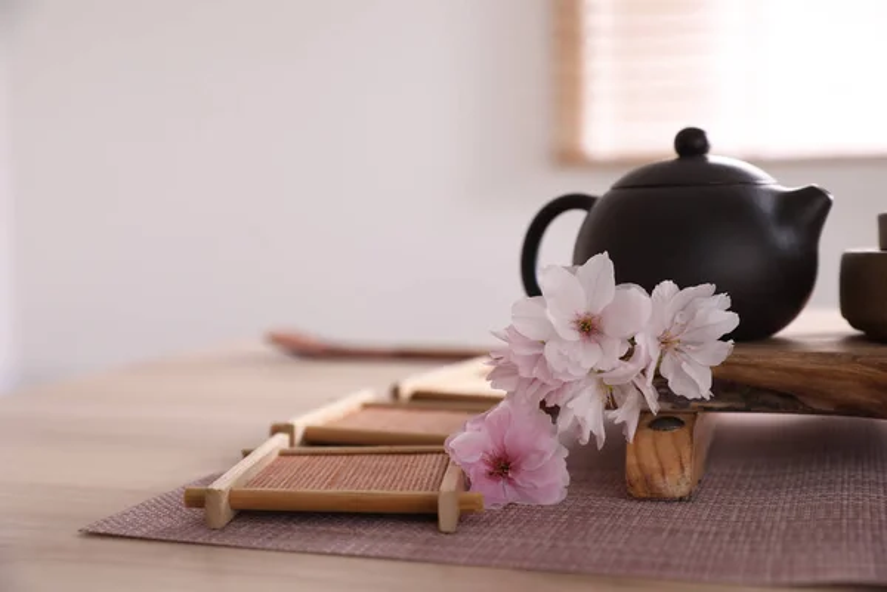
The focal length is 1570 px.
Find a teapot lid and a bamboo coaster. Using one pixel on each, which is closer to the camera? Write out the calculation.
Teapot lid: pixel (695, 167), depth ≈ 68.7 cm
Bamboo coaster: pixel (339, 484), depth ≈ 62.4 cm
Comparison: 62.4 < 68.7
Closer to the camera: bamboo coaster
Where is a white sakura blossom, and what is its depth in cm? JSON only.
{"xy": [688, 336], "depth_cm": 62.2}
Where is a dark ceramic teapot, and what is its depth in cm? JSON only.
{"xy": [701, 231], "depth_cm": 66.4}
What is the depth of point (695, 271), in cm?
66.3
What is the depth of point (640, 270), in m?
0.670
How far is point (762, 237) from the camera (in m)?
0.670
